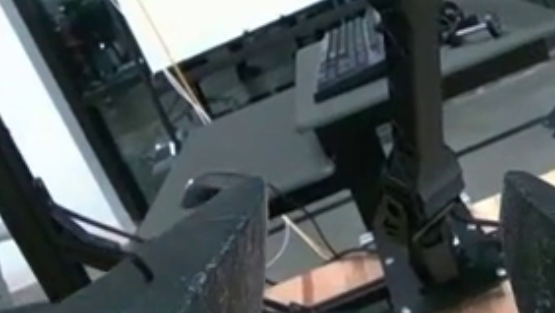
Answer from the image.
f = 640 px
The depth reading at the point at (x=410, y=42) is 0.5 m.
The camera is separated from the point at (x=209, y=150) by 1.4 m.
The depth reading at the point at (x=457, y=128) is 3.3 m.
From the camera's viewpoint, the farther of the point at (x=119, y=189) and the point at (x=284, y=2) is the point at (x=119, y=189).
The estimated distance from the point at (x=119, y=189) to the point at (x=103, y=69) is 0.7 m.
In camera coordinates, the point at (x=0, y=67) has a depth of 3.5 m.
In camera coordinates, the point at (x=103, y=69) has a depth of 3.7 m.
